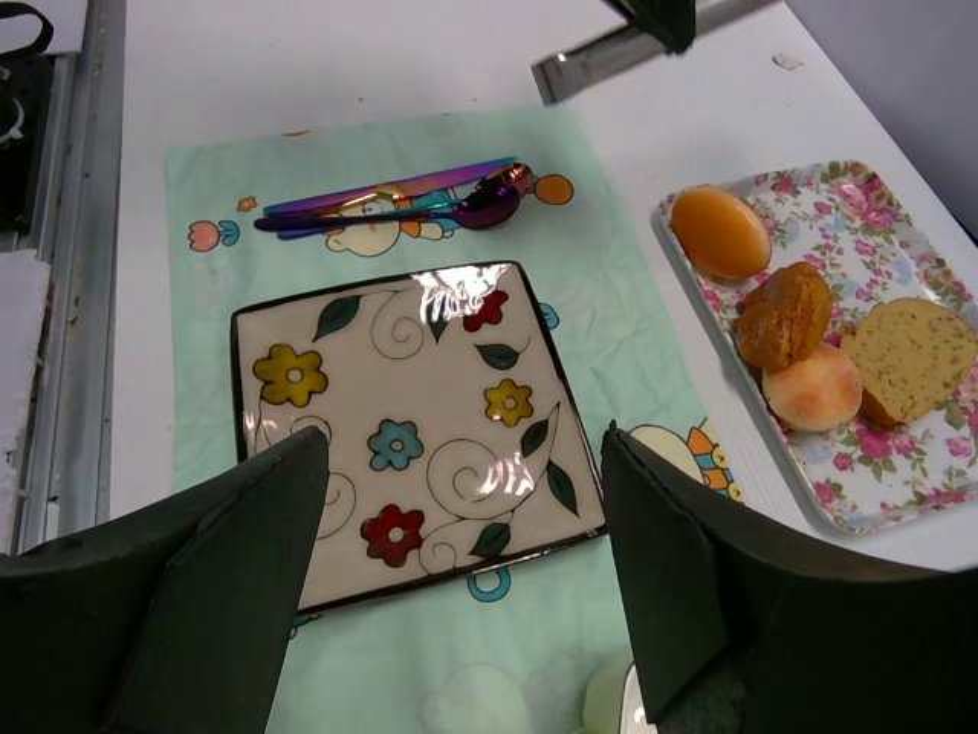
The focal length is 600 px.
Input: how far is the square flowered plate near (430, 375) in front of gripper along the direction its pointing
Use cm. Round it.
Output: 18 centimetres.
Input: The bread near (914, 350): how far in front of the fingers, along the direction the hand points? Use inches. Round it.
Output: 8 inches.
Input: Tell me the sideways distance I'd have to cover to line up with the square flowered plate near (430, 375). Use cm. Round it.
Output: Left: 4 centimetres.
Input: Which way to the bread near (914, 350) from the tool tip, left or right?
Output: Right.
